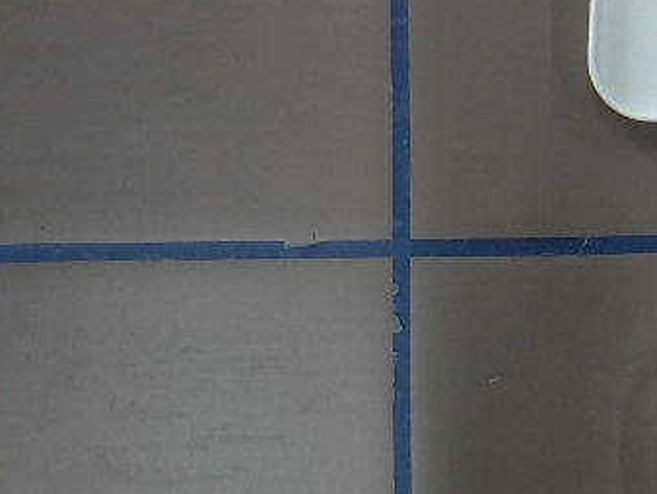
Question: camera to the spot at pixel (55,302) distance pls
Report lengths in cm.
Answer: It's about 51.1 cm away.

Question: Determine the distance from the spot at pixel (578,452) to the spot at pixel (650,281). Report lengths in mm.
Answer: 103 mm or so.

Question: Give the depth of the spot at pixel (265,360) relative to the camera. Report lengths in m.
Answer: Roughly 0.502 m.

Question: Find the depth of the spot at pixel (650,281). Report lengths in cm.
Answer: I'd estimate 48.4 cm.

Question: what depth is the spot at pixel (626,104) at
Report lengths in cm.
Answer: About 48.2 cm.

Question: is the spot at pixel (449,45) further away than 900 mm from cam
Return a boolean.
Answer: false

